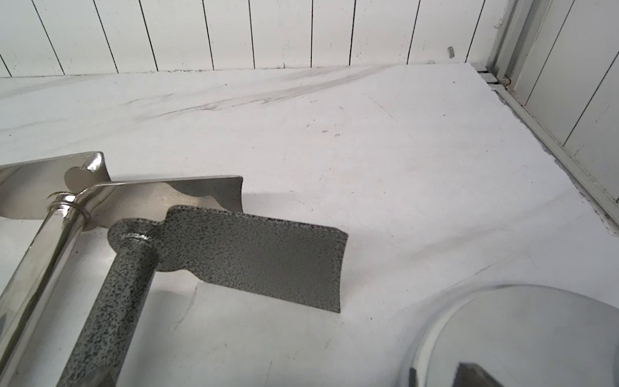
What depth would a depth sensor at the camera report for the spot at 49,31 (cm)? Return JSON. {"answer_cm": 40.9}
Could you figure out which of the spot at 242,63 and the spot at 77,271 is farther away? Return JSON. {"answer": "spot at 242,63"}
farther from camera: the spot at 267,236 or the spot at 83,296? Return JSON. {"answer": "spot at 83,296"}
